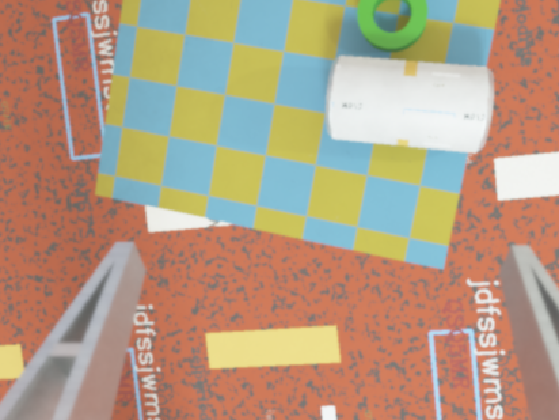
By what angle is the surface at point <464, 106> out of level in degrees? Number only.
2
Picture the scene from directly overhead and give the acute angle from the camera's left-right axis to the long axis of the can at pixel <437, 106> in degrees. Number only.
5
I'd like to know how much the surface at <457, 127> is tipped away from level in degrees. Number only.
29
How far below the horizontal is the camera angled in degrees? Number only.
75
